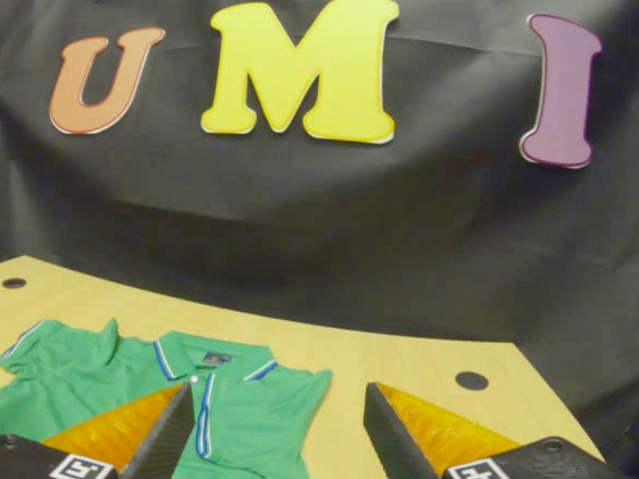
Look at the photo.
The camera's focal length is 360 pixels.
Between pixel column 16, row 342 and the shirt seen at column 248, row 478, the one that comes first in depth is the shirt seen at column 248, row 478.
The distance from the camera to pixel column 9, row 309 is 42.7 centimeters.
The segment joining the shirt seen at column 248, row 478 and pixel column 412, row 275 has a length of 45.5 centimeters.
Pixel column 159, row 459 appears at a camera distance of 8.5 centimeters.
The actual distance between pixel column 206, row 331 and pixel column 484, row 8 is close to 80.8 centimeters.
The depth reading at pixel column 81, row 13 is 58.5 centimeters.
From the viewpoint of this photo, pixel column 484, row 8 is 43.1 centimeters away.
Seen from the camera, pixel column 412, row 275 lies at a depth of 60.3 centimeters.
